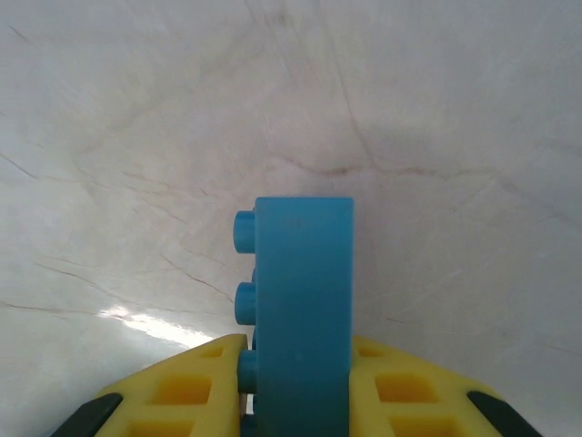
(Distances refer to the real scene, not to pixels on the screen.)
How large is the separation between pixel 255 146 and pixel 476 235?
0.248ft

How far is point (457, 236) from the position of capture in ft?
0.364

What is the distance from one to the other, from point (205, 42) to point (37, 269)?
0.103 meters

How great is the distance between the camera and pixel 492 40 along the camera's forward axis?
0.108 metres

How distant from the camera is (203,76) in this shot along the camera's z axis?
0.121m

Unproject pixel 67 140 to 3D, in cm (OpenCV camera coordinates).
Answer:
(-8.0, -2.9, 12.9)

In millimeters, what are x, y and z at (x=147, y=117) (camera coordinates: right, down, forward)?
(-49, -36, 124)

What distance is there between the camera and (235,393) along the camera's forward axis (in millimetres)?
65

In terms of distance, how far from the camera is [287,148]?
4.63 inches

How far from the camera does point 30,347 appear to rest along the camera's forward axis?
133mm

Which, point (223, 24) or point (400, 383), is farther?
point (223, 24)

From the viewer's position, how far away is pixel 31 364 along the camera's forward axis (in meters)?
0.133

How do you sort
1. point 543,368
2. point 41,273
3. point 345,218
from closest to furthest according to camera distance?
point 345,218, point 543,368, point 41,273

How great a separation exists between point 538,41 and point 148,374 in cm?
13.7

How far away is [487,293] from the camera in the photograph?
0.361 feet

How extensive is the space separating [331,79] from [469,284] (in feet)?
0.256

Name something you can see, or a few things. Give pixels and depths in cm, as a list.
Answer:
- table (409, 136): 11.2 cm
- light blue brick (304, 300): 7.0 cm

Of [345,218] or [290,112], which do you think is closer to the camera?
[345,218]
